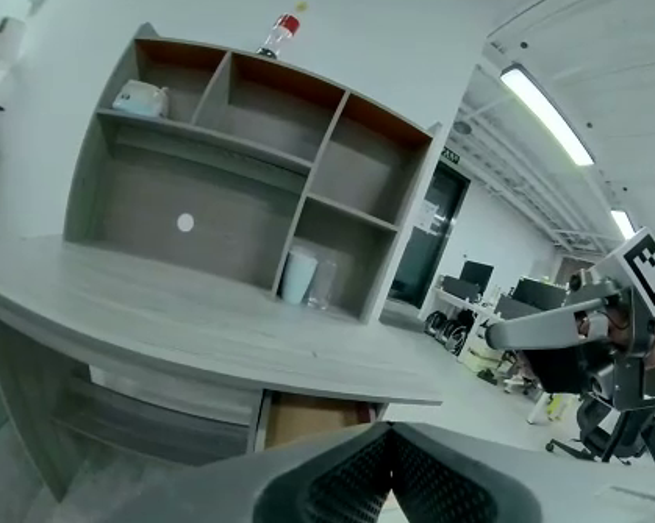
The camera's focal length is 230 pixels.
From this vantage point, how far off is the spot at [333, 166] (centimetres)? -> 69.3 cm.
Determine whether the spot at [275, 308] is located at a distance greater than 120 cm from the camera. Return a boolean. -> False
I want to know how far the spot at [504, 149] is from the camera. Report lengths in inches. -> 96.9 in.
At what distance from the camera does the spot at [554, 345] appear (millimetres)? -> 123 mm.
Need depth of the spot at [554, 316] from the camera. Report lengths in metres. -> 0.127 m.
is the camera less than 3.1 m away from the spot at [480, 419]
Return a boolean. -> True
